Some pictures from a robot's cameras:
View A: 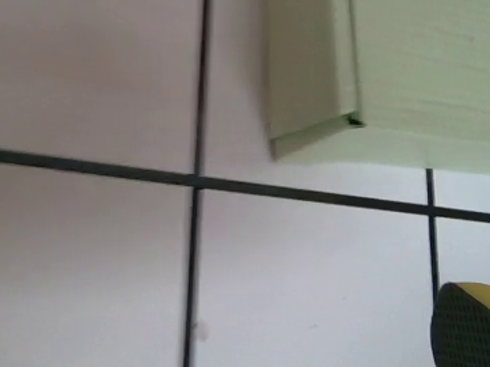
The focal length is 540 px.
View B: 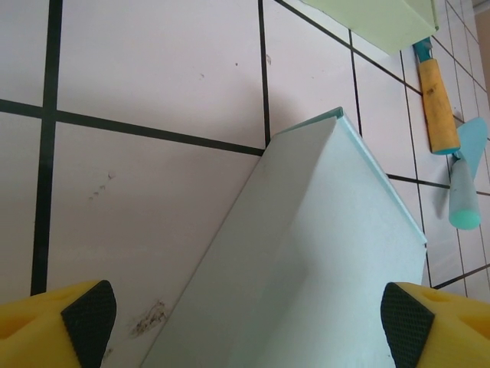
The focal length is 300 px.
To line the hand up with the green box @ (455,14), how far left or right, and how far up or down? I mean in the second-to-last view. right by 0.088 meters / up by 0.023 meters
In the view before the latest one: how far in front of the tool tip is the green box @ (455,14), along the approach 0.103 meters
